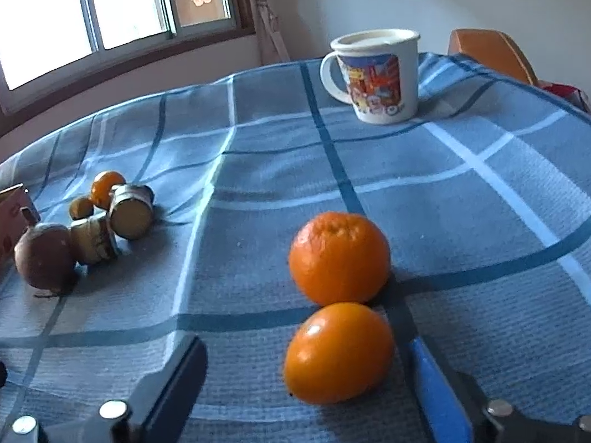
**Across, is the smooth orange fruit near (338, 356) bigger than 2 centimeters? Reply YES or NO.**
YES.

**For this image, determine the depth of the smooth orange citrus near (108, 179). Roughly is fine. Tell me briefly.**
Close to 27 centimeters.

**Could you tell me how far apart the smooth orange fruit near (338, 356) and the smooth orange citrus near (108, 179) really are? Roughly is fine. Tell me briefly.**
I get 28 centimeters.

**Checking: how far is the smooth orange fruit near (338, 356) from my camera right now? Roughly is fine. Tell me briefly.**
10 centimeters.

